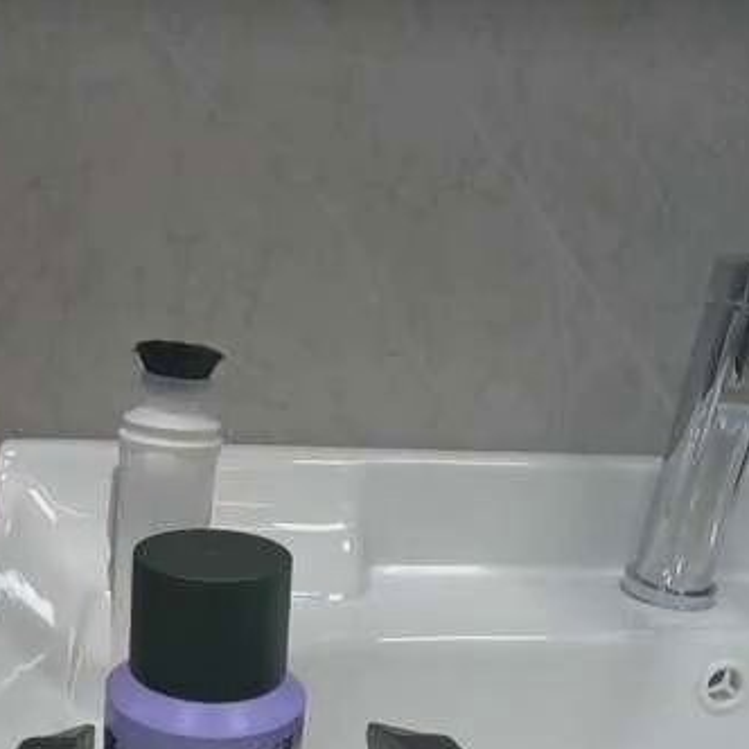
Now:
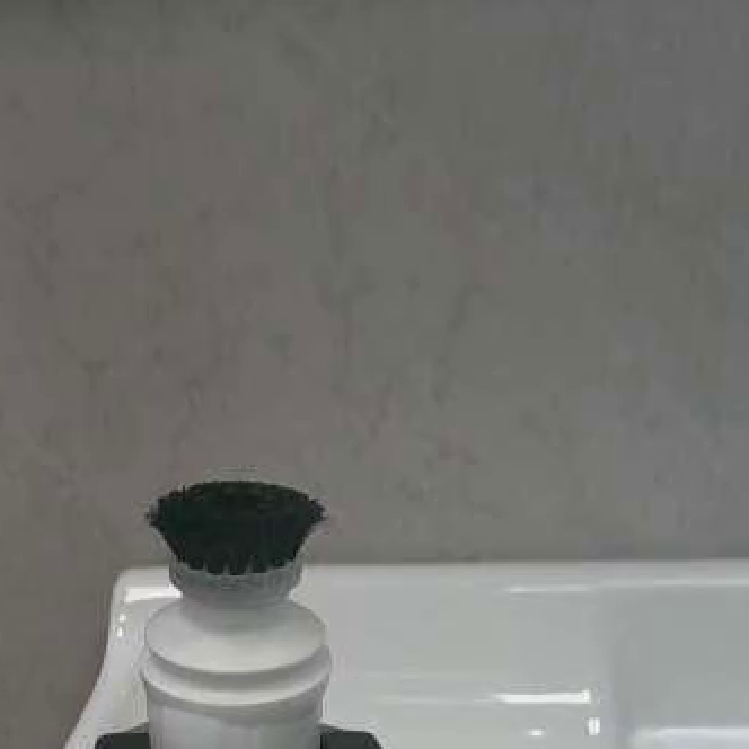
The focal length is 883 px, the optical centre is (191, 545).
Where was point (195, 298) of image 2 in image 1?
[73, 230]
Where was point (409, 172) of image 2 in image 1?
[233, 155]
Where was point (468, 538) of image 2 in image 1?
[263, 427]
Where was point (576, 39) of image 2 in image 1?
[347, 78]
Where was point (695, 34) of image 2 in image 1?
[421, 87]
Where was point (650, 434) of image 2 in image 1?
[388, 358]
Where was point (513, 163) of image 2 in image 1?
[304, 157]
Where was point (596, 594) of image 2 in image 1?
[349, 467]
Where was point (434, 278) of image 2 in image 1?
[247, 233]
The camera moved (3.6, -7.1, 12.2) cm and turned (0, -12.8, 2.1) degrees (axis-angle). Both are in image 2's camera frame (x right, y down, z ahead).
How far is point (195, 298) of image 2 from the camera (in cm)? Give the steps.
Same point in image 1: (73, 230)
Lens distortion: small
Corrected for the turn = (73, 230) rotated by (0, 12.8, -2.1) degrees = (260, 233)
Disparity in x = 260 − 195 = 65 px
Pixels from centre = 260 − 191 = 69 px
Depth = (focal length × move right − pixels from centre × move ahead) ÷ disparity = (883 × 3.6 − 69 × 12.2) ÷ 65 = (3178.8 − 841.8) ÷ 65 = 2337 ÷ 65 = 36.0 cm
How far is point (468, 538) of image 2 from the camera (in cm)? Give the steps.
Same point in image 1: (263, 427)
Lens distortion: small
Corrected for the turn = (263, 427) rotated by (0, 12.8, -2.1) degrees = (464, 415)
Disparity in y = 415 − 538 = -123 px
Pixels from centre = 415 − 545 = -130 px
Depth = (focal length × move down − pixels from centre × move ahead) ÷ disparity = (883 × (-7.1) − (-130) × 12.2) ÷ (-123) = (-6269.3 − (-1586)) ÷ (-123) = -4683.3 ÷ (-123) = 38.1 cm
